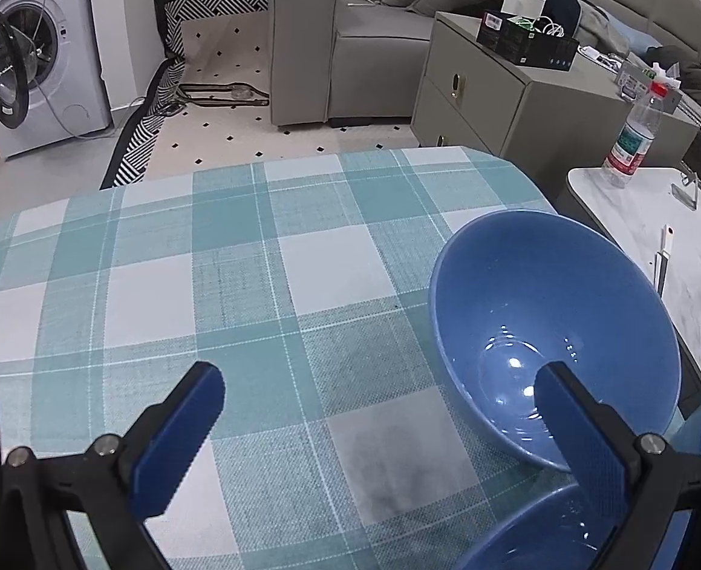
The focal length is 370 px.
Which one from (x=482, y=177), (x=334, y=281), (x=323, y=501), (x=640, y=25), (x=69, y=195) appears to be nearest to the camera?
(x=323, y=501)

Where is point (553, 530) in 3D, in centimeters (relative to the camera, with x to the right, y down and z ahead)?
(9.6, 12.6, 13.4)

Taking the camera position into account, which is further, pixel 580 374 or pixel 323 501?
pixel 580 374

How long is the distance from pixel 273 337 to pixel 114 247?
6.86 inches

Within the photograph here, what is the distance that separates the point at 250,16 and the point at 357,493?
1.87m

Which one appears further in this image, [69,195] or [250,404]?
[69,195]

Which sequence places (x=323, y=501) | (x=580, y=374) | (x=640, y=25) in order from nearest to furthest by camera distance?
(x=323, y=501) < (x=580, y=374) < (x=640, y=25)

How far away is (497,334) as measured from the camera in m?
0.25

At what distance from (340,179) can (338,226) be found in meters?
0.06

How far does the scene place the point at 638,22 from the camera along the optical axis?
4.515ft

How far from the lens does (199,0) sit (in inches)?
48.20

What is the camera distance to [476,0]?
1012 millimetres

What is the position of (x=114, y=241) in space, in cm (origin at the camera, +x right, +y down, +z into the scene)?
(-21.6, -3.4, 28.6)

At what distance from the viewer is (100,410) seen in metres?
0.20

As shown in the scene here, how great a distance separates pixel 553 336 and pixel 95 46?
5.002 feet

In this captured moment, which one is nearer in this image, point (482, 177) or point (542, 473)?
point (542, 473)

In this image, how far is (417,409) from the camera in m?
0.23

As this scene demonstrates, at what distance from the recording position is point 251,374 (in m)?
0.23

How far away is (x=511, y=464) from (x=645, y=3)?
279.9 centimetres

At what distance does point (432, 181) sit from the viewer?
364mm

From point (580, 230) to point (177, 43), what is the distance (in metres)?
1.89

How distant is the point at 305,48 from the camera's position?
925mm

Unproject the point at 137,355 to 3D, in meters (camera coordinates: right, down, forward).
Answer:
(-0.153, 0.053, 0.231)
